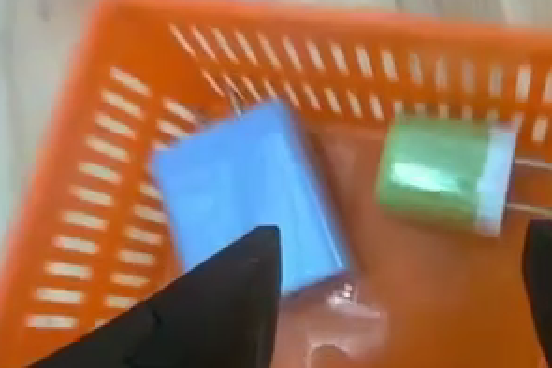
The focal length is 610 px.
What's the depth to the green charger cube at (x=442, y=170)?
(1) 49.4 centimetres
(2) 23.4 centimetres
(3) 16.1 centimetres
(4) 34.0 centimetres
(3) 16.1 centimetres
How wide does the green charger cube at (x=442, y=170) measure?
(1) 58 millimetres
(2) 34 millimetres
(2) 34 millimetres
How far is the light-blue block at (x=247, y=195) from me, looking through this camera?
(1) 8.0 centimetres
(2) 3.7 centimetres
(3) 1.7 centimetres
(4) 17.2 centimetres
(4) 17.2 centimetres
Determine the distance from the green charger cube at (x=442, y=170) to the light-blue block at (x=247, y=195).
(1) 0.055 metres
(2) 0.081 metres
(1) 0.055 metres
